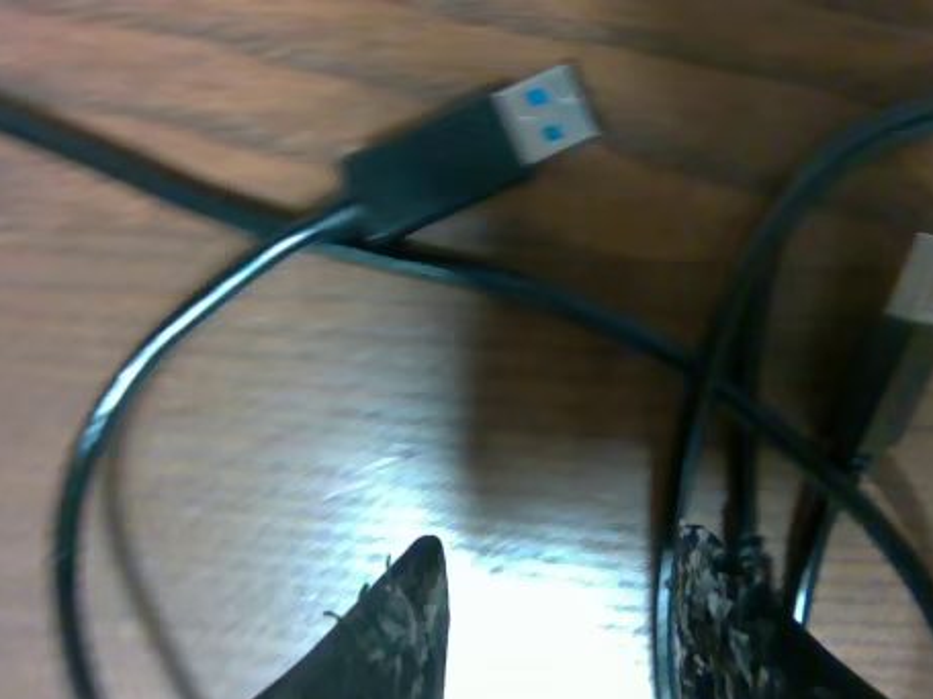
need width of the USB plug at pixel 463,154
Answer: about 1.5 centimetres
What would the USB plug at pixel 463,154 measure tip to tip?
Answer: about 4.1 centimetres
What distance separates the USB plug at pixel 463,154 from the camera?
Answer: about 10.4 centimetres
